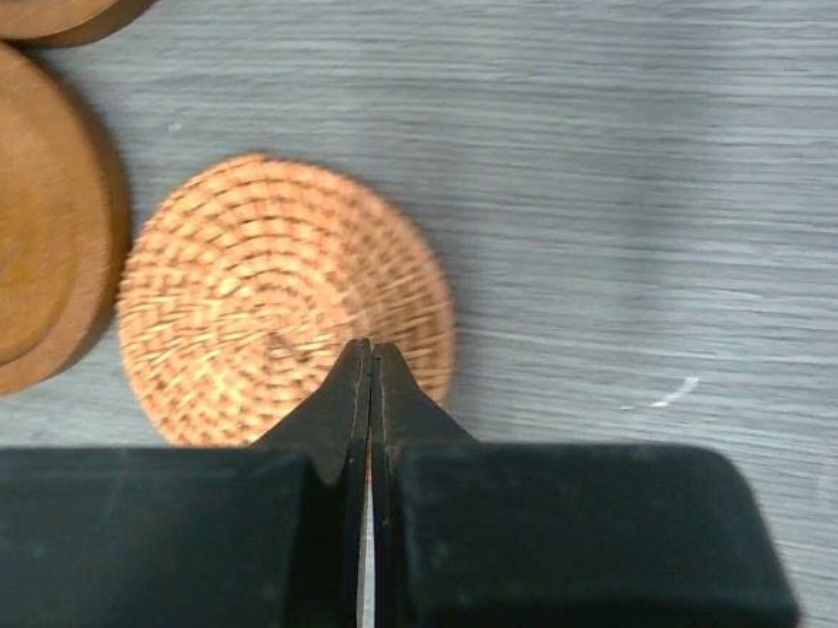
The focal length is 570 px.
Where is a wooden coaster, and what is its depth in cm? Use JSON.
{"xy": [25, 192], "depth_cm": 16.4}
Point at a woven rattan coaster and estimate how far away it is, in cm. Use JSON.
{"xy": [268, 261], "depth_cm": 15.7}
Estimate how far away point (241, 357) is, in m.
0.163
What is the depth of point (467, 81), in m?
0.147
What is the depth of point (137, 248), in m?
0.164
